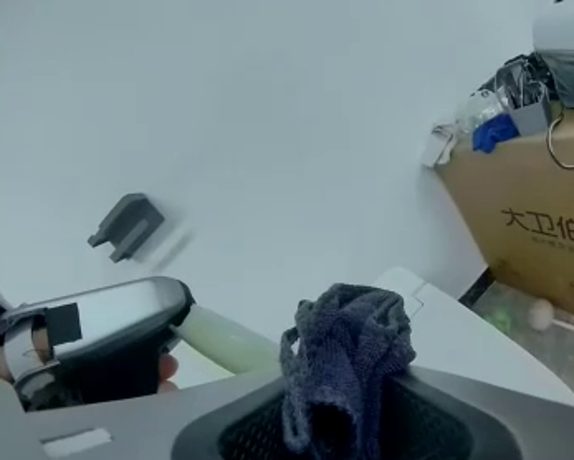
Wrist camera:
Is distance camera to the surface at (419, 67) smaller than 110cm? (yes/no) yes
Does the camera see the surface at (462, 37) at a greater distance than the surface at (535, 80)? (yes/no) yes
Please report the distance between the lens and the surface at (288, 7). From where the picture was taken, the surface at (288, 7) is about 59.8cm away.
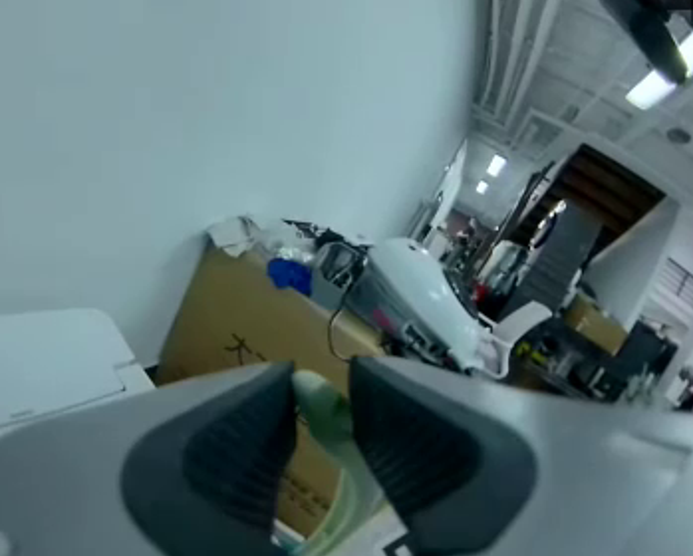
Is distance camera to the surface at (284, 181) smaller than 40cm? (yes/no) no
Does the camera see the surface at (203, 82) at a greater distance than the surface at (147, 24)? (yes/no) yes
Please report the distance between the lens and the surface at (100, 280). From where the picture was taken, the surface at (100, 280) is about 54.8cm away.
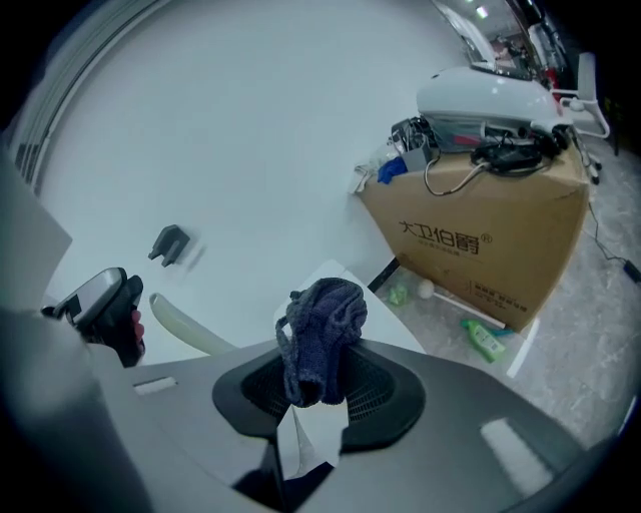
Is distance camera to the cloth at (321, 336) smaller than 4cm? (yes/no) no
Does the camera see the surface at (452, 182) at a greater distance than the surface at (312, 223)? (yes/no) no
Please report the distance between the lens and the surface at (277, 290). From where the picture was taken, the surface at (277, 290) is about 77.1cm away.
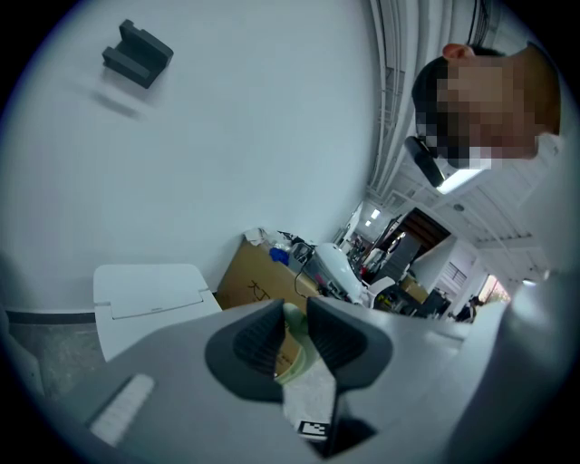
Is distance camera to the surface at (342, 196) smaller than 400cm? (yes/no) yes
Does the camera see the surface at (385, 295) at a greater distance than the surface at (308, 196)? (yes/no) yes
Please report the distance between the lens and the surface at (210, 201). From where the picture was taken, the surface at (210, 201) is about 52.9cm away.
